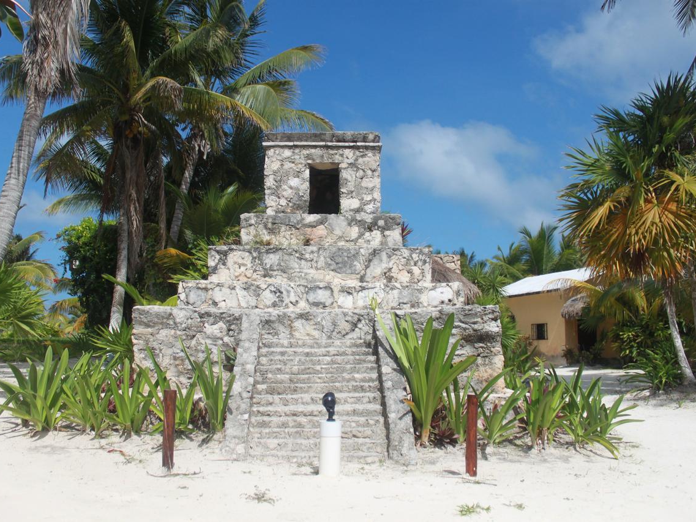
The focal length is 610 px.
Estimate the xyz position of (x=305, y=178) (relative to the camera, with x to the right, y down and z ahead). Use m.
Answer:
(-0.70, -1.33, 9.92)

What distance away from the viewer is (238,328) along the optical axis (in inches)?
306

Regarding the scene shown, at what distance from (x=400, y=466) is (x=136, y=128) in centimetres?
1222

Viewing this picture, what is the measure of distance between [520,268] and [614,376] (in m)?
15.3

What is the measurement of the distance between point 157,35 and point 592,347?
16014 millimetres

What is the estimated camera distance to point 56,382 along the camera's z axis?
6457mm

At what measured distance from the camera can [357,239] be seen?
32.2 ft

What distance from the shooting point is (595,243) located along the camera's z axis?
10724 millimetres

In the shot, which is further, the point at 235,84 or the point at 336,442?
the point at 235,84

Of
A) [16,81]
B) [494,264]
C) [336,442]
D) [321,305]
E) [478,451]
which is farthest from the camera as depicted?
[494,264]

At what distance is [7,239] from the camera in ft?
35.7

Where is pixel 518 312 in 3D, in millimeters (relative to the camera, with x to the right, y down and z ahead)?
(6454, 1945, 23263)

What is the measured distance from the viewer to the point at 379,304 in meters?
8.86

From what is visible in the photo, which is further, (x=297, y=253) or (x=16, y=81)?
(x=16, y=81)

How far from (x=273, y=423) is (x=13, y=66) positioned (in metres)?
12.2

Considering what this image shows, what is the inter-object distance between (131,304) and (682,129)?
14.4 m

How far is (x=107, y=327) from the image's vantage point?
53.9 feet

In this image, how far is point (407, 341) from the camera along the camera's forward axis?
22.2 ft

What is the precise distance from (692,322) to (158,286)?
13714mm

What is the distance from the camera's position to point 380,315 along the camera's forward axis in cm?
794

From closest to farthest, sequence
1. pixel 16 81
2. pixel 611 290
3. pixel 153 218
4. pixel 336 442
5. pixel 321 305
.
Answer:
pixel 336 442
pixel 321 305
pixel 16 81
pixel 611 290
pixel 153 218

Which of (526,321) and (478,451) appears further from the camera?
(526,321)

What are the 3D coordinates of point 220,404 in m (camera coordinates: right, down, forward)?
(-1.30, 1.46, 6.17)
